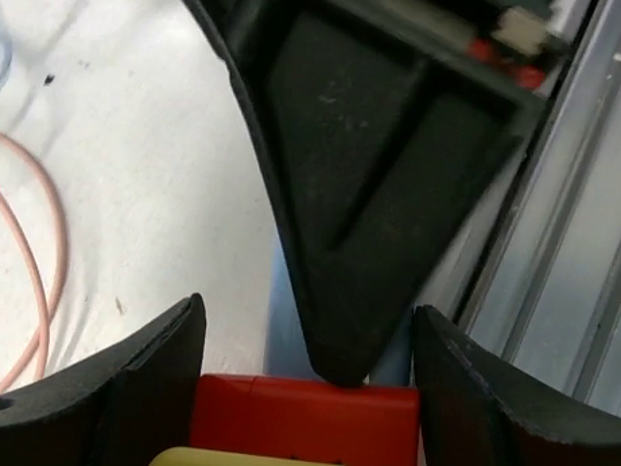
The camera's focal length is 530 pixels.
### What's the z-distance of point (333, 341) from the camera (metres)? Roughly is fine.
0.13 metres.

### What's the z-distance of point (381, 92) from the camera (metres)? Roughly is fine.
0.11 metres.

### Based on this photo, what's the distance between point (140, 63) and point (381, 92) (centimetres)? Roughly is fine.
15 centimetres.

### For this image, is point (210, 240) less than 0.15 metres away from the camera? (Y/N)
N.

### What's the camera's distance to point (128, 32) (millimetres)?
238 millimetres.

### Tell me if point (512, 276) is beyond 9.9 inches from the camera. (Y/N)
N.

